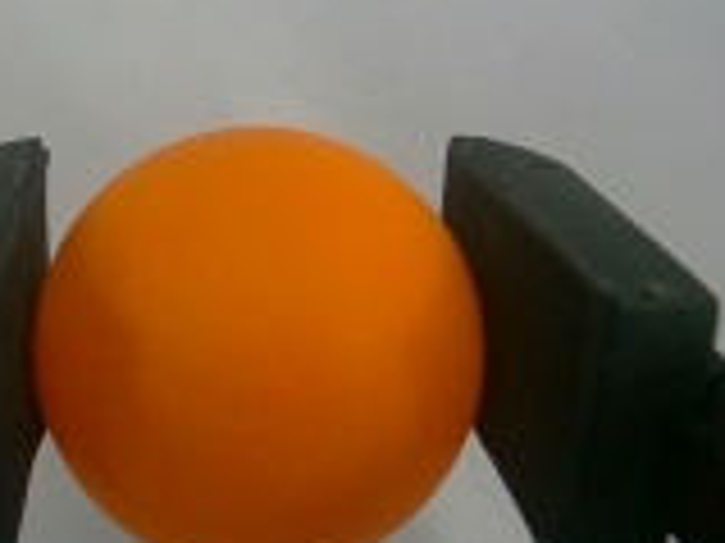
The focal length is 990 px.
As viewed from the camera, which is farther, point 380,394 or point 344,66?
point 344,66

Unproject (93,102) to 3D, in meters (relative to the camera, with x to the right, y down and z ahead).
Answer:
(-0.049, -0.031, 0.174)

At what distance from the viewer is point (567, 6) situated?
181 millimetres

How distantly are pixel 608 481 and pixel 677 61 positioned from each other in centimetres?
11.4

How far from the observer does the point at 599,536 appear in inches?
3.48

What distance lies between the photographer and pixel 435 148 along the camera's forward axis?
178mm

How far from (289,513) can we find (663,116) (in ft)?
0.385

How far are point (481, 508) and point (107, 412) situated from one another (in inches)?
3.87

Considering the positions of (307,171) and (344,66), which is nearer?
(307,171)

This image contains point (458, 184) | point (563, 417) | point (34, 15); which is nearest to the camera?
point (563, 417)

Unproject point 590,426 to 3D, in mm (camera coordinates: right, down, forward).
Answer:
(18, 12, 84)

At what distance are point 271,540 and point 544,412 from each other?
2.7 centimetres

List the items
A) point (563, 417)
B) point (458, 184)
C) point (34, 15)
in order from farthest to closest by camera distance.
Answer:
point (34, 15) → point (458, 184) → point (563, 417)

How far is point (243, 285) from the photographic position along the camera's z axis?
0.291 ft

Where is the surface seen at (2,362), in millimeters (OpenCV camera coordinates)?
(-30, 8, 79)

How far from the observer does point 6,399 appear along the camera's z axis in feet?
0.266

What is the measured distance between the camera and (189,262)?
0.089m

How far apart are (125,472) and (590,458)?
0.040 m

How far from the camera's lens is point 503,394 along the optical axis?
0.322ft

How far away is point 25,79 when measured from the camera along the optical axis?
0.174 meters

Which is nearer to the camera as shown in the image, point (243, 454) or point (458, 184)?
point (243, 454)

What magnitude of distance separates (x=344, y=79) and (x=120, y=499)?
0.104m

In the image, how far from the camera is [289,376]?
0.088 meters
